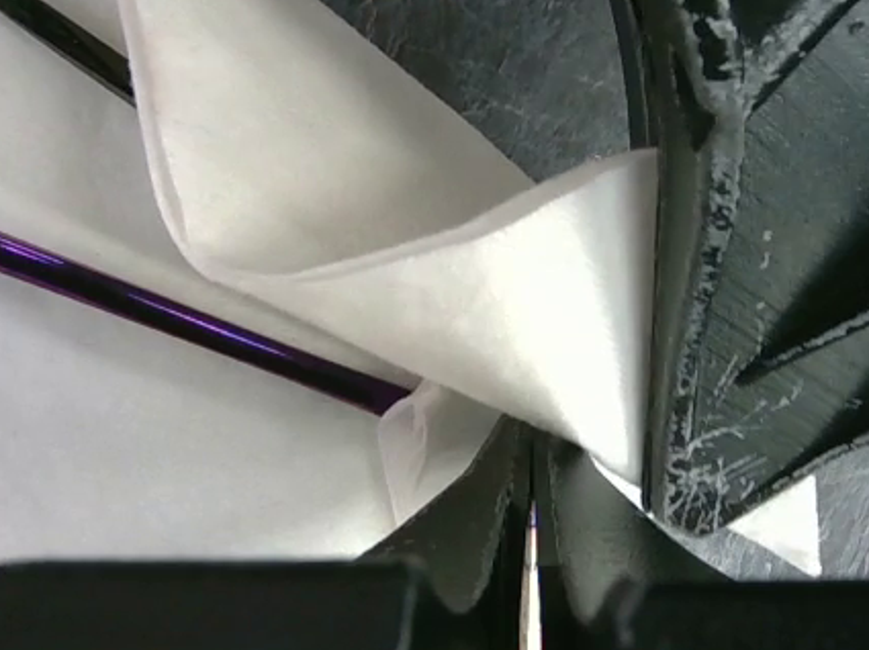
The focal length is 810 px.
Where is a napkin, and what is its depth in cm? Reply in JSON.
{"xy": [287, 187], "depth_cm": 9.9}
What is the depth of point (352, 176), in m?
0.103
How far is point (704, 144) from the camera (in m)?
0.074
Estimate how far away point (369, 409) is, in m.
0.140
